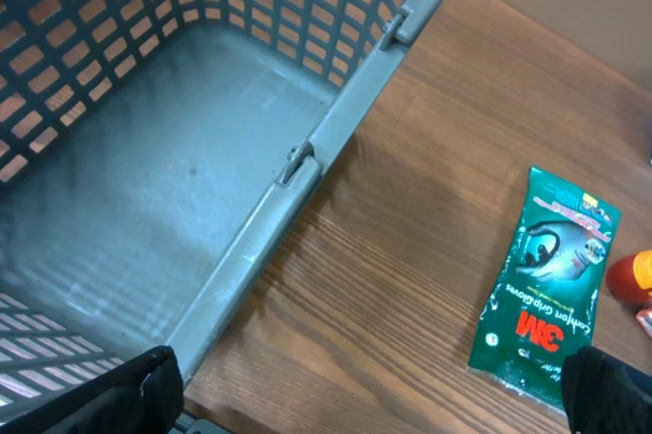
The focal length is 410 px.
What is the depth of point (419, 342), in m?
0.447
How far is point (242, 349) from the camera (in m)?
0.402
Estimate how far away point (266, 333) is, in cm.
41.3
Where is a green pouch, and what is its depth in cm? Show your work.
Location: (539, 313)
Edge pixels: (500, 272), (596, 304)
Span in pixels = √((596 - 500)² + (304 - 272)²) = 101 px
True span ≈ 12.7 cm
Distance from the camera = focal length × true span / span in pixels = 410 × 12.7 / 101 = 51.6 cm
